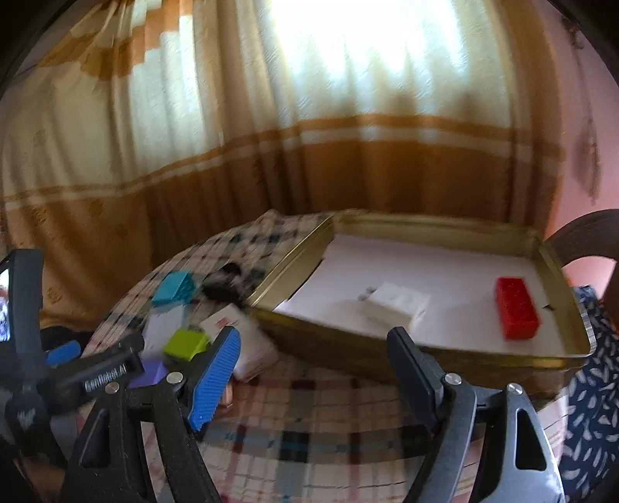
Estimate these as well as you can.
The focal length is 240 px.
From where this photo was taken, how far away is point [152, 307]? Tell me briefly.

Roughly 11.2 inches.

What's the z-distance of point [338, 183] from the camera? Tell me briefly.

Close to 23.8 inches.

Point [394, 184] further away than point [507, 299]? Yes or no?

Yes.

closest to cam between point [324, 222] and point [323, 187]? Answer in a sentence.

Point [324, 222] is closer to the camera.

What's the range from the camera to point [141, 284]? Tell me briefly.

Estimated at 13.2 inches.

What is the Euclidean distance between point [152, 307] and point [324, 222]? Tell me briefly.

Looks like 10.8 inches.

